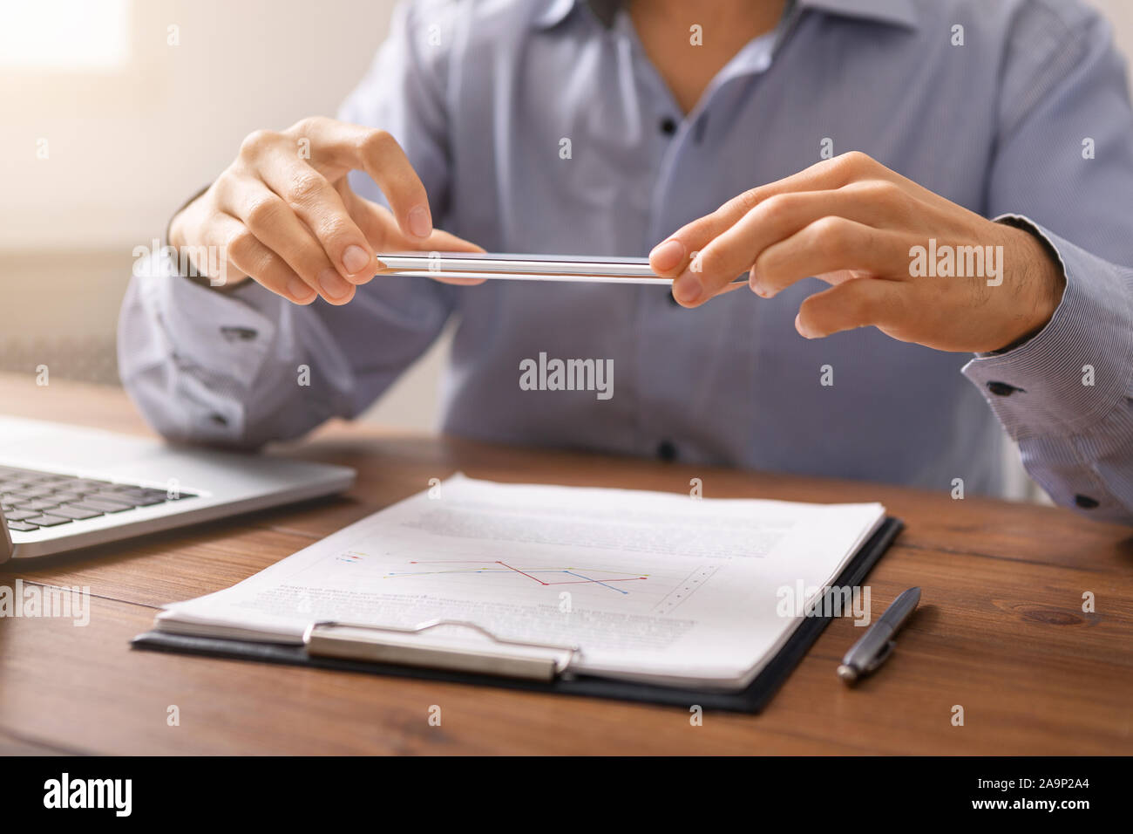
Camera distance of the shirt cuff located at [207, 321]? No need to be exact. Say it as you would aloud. eighty-four centimetres
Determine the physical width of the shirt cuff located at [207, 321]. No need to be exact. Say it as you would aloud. six centimetres
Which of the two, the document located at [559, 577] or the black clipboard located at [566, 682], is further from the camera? the document
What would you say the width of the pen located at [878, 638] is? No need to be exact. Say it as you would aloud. one centimetre
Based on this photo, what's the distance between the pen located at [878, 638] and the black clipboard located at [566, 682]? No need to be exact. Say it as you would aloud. twelve centimetres
